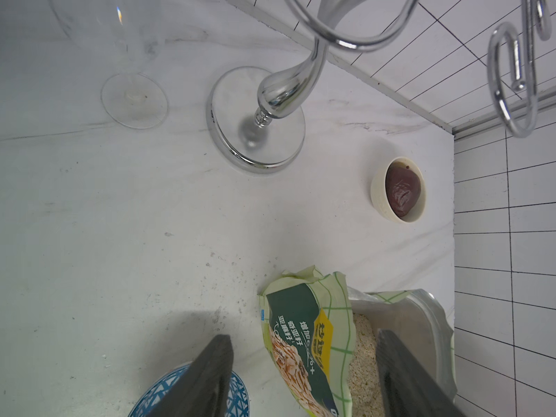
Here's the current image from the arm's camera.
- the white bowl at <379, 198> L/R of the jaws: right
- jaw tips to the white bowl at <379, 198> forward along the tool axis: 29.6 cm
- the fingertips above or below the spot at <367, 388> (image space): above
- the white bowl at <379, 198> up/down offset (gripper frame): 7.5 cm down
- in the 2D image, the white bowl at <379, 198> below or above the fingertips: above
